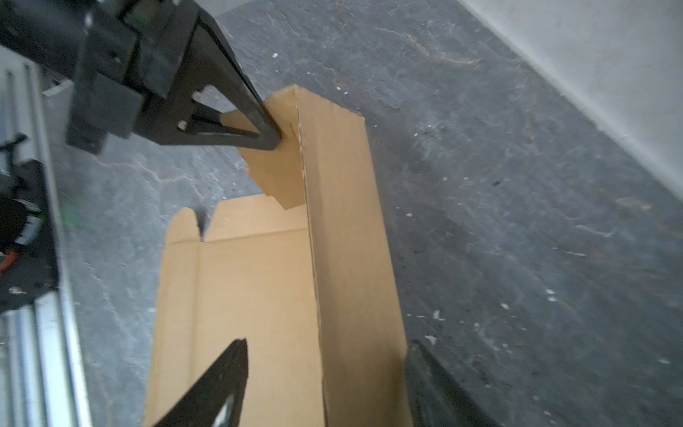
tcp to the cardboard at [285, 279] along the approach axis, how far
Answer:
15.8 cm
For the next grasp on the cardboard, shift left or shift right?
Answer:
Left
